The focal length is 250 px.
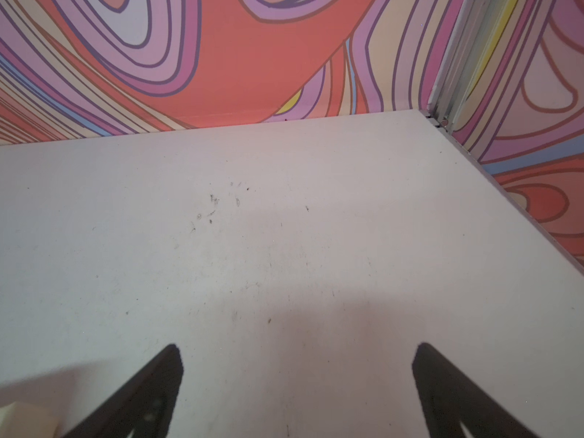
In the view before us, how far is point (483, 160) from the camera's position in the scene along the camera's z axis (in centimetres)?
33.9

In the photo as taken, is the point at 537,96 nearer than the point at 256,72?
Yes

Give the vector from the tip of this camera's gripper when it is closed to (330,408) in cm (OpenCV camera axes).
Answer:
(2.0, 5.4, 5.0)

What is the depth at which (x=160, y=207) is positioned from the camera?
265 millimetres

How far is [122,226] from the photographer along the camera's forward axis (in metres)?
0.248

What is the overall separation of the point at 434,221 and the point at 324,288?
13.3 centimetres

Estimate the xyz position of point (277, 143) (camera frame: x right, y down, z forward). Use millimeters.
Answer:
(-20, -98, 345)

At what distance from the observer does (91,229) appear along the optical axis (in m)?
0.246

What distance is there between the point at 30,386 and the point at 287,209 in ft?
0.712

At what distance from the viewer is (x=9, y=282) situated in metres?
0.208

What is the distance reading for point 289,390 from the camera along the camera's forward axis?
0.152 meters

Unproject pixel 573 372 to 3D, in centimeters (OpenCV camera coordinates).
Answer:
(18.0, 9.1, 15.2)

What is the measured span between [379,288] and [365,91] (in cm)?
32.4

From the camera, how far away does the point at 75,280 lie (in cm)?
20.8

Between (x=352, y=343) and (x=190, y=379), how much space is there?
108mm

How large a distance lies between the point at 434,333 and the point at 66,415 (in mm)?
236

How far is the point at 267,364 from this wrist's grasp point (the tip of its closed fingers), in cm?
7.9

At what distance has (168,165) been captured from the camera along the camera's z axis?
316 mm

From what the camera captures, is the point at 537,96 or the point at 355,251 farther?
the point at 537,96

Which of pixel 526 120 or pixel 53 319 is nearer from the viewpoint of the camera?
pixel 53 319

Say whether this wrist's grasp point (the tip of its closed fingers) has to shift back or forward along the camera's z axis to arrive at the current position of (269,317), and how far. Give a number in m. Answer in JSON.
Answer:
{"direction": "forward", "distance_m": 0.087}

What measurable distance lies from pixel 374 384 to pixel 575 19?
1.170ft

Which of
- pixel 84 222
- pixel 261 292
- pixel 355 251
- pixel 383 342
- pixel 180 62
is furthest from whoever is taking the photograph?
pixel 180 62

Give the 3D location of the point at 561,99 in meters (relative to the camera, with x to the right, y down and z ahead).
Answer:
(0.274, -0.113, 0.242)

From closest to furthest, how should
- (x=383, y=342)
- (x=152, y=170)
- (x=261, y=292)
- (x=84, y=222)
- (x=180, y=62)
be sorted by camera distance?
(x=383, y=342) → (x=261, y=292) → (x=84, y=222) → (x=152, y=170) → (x=180, y=62)

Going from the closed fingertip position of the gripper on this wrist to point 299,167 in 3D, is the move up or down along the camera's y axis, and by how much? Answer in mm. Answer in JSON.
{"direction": "up", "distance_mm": 110}

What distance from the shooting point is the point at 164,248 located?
0.228 m
